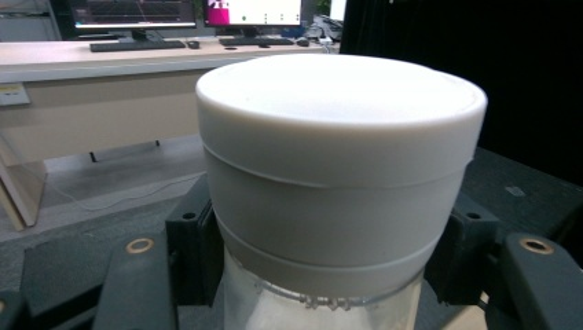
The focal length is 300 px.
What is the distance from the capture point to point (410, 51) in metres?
1.31

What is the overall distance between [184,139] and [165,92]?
2.965 ft

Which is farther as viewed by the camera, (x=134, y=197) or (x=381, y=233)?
(x=134, y=197)

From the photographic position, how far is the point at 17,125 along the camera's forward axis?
1.22 meters

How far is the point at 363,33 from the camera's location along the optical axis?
1375mm

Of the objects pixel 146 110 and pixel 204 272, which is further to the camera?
pixel 146 110

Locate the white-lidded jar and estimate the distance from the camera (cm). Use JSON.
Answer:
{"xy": [336, 179], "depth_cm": 4.4}

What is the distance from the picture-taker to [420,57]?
1.28 metres

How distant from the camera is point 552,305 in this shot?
4.7cm

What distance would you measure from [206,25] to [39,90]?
913 millimetres

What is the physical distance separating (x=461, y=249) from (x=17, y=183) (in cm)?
179.4

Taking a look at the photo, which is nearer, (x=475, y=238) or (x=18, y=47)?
(x=475, y=238)

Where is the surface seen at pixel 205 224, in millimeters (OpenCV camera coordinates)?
(-20, 14, 69)

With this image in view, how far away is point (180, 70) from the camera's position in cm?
142.2

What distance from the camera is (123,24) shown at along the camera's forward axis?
1.53 meters

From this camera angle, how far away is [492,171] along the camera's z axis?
13.87 inches

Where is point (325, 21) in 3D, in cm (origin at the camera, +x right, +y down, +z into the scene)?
(23.2, -99.3, 205.0)

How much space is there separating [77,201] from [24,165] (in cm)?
28.9
